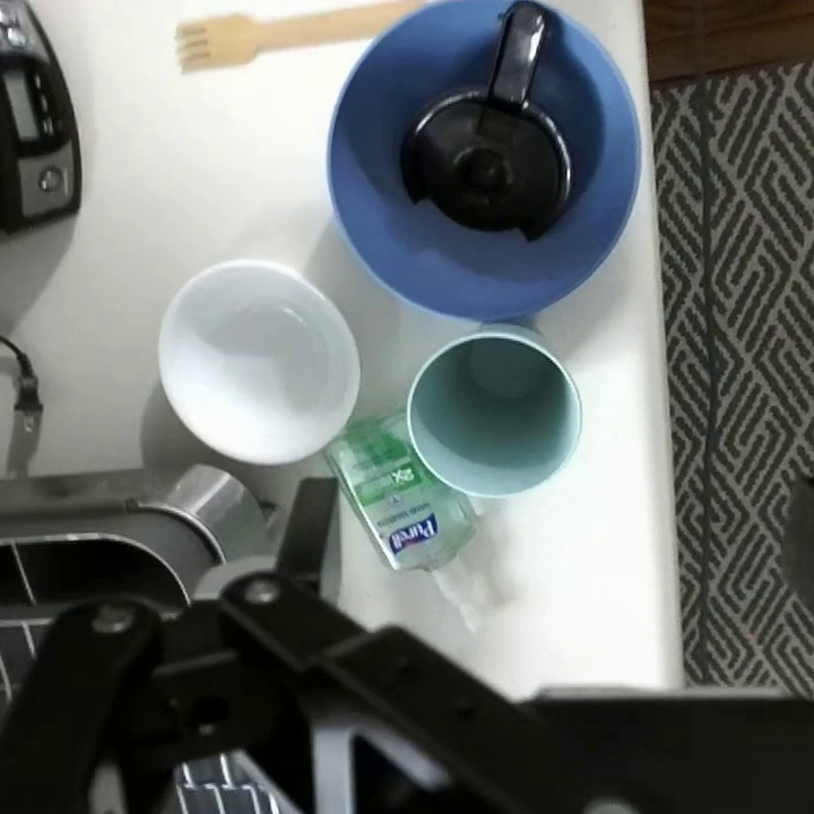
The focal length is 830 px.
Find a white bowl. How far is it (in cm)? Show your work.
Location: (259, 346)
Edge pixels: (182, 288), (332, 437)
Apparent size = √((332 − 182)² + (437 − 288)²) = 211 px
Actual size ≈ 13.7 cm
Distance = focal length × actual size ÷ apparent size = 830 × 13.7 ÷ 211 = 53.9 cm
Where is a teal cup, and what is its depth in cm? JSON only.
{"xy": [495, 408], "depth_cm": 53.3}
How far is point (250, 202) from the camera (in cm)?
54.4
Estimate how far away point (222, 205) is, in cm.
54.8
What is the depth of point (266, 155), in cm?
53.3
